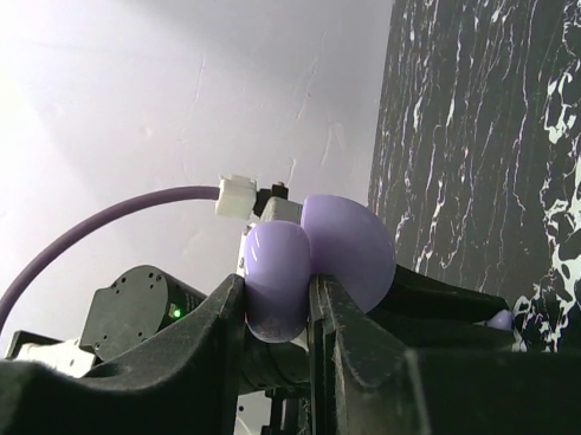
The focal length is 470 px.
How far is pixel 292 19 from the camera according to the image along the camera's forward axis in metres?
0.826

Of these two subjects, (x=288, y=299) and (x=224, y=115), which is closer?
(x=288, y=299)

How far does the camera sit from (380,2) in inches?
32.28

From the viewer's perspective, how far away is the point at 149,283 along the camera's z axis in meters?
0.254

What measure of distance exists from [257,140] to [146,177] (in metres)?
0.216

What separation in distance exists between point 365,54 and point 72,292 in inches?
27.59

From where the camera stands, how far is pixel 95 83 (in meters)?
0.841

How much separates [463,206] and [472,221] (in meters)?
0.027

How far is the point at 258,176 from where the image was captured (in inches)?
33.93

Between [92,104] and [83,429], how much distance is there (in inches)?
35.40

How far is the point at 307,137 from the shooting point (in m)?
0.853

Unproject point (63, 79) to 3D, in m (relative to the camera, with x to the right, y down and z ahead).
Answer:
(-0.404, -0.245, 0.840)

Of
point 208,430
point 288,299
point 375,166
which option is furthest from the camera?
point 375,166

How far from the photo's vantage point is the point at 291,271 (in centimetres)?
13.3

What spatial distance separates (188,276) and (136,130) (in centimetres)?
28.4

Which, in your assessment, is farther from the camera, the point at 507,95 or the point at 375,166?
the point at 375,166

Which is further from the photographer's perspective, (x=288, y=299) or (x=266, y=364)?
(x=266, y=364)

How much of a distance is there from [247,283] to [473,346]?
0.624ft

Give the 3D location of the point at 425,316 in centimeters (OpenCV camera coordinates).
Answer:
(8.2, 6.0, 28.0)

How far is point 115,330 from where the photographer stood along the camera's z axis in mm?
249

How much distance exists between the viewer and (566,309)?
0.233 metres

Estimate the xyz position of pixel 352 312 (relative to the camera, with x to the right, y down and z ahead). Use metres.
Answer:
(0.014, 0.021, 0.104)

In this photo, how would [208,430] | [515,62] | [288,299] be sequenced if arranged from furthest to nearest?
[515,62]
[288,299]
[208,430]
